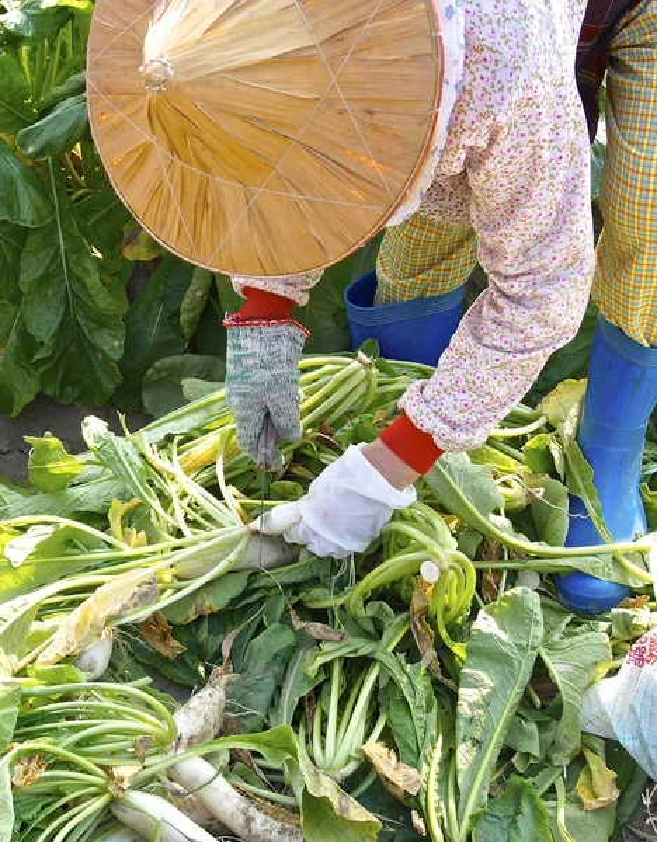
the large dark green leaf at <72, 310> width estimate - 0.5 feet
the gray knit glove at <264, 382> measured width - 0.3 feet
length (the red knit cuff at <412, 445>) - 0.2 feet
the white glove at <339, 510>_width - 0.4 feet
